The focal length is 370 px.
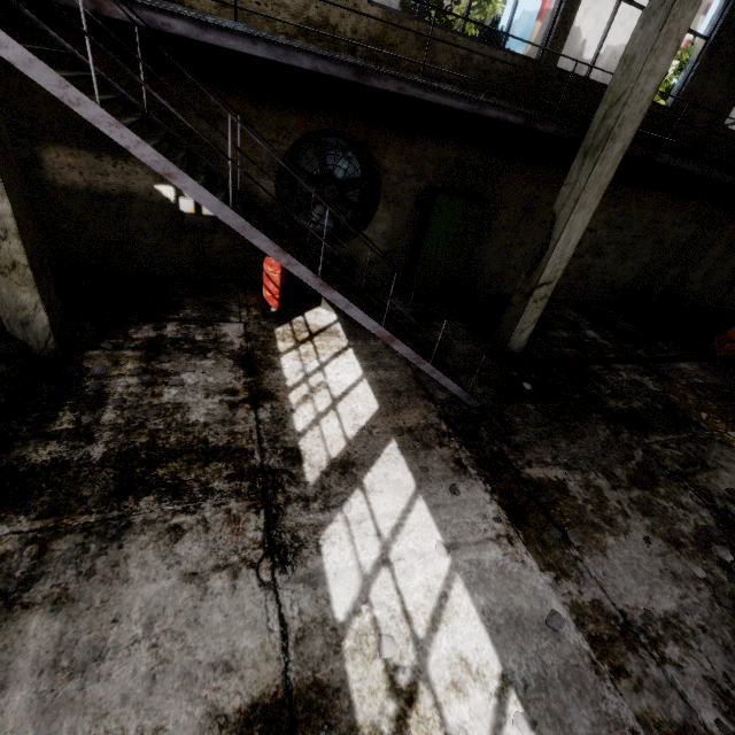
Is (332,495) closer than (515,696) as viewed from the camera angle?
No

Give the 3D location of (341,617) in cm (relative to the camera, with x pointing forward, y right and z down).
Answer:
(320, -22, 217)

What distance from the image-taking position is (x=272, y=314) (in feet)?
23.6

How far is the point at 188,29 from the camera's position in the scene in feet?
13.0

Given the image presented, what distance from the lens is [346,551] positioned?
144 inches

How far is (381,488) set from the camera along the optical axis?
437cm

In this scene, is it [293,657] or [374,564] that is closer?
[293,657]

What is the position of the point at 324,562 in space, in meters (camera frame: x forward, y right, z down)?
(3.54, -0.42, 1.88)

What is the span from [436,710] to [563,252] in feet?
22.0

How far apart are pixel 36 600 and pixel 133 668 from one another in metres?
0.99

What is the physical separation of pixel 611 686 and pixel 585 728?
49cm

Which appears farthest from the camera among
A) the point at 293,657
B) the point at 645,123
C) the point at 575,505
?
the point at 645,123

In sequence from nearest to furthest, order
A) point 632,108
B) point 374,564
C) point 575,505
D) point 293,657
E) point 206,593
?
1. point 293,657
2. point 206,593
3. point 374,564
4. point 575,505
5. point 632,108

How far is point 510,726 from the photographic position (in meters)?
2.82

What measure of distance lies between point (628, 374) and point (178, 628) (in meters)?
9.13

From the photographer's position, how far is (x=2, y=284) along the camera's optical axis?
432cm

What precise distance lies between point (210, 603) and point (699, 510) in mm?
6292

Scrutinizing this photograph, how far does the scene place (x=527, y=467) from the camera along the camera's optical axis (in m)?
5.13

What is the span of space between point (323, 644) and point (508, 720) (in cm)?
153

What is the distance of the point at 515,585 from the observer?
12.3 feet

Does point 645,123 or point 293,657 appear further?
point 645,123

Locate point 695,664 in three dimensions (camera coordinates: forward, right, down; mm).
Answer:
(3457, 3084, 2793)

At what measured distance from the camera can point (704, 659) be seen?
3508mm
